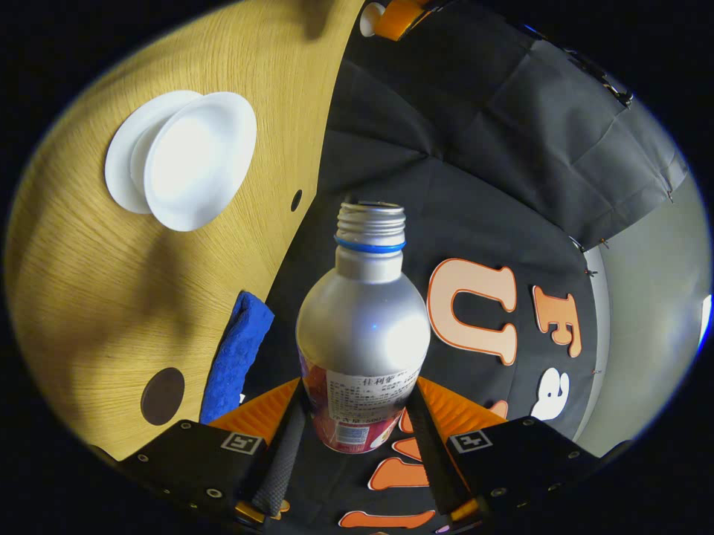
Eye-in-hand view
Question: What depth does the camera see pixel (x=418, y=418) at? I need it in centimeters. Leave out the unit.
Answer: 9.4

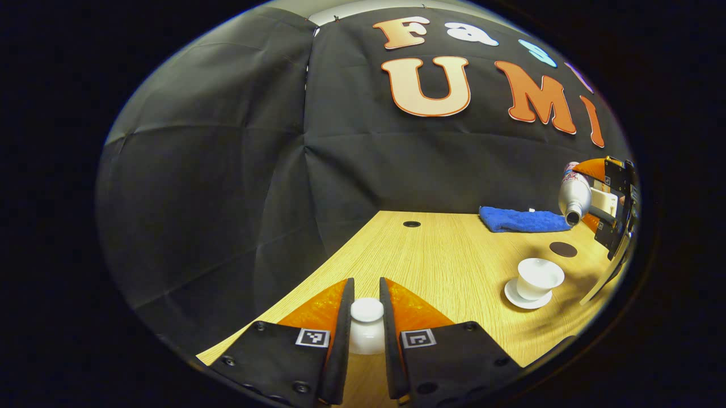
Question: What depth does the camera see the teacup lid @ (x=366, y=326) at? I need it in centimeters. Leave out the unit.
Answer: 8.6

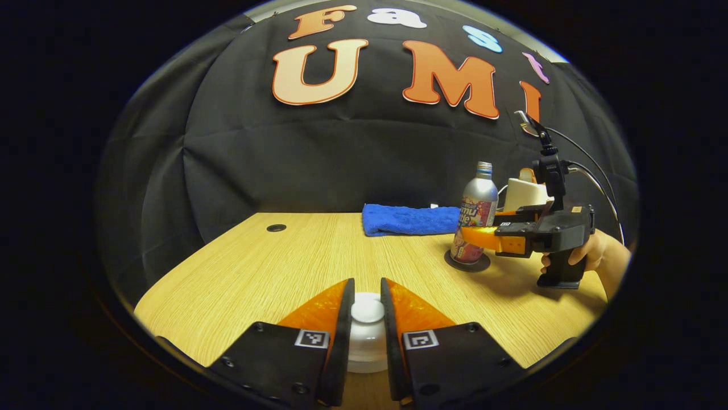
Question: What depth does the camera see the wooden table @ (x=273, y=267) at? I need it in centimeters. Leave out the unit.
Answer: 27.4

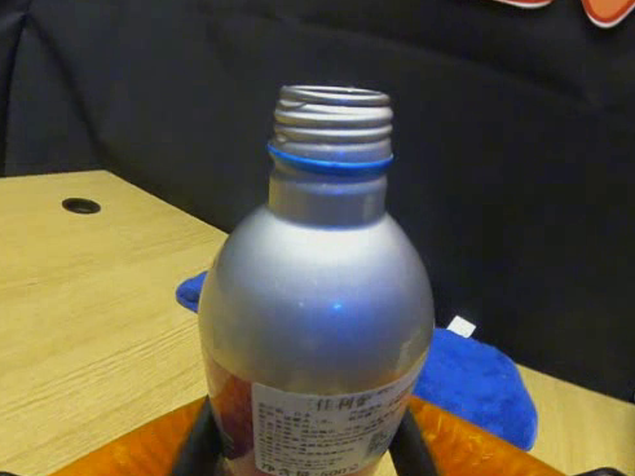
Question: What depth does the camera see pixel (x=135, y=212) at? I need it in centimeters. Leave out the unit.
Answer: 52.8

